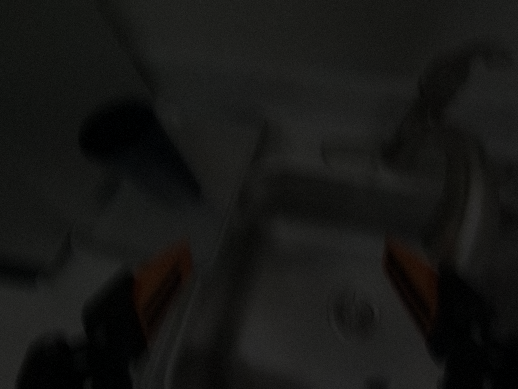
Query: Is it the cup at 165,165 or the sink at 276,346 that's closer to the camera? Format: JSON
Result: {"value": "cup"}
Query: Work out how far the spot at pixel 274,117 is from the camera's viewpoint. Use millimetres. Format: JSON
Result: {"value_mm": 493}
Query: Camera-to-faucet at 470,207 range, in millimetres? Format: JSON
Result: {"value_mm": 168}
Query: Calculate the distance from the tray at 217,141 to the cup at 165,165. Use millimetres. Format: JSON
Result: {"value_mm": 177}
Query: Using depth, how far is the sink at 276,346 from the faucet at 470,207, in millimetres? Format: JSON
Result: {"value_mm": 459}
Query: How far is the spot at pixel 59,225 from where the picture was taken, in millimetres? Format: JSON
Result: {"value_mm": 378}
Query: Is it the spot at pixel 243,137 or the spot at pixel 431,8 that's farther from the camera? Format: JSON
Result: {"value": "spot at pixel 243,137"}
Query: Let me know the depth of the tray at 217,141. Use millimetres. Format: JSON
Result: {"value_mm": 479}
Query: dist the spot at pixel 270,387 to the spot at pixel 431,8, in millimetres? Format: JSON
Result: {"value_mm": 666}
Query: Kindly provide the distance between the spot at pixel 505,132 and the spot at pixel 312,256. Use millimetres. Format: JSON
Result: {"value_mm": 438}
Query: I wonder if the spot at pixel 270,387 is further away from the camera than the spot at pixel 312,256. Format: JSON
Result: {"value": false}
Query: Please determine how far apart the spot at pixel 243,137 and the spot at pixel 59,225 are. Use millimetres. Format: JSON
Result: {"value_mm": 311}
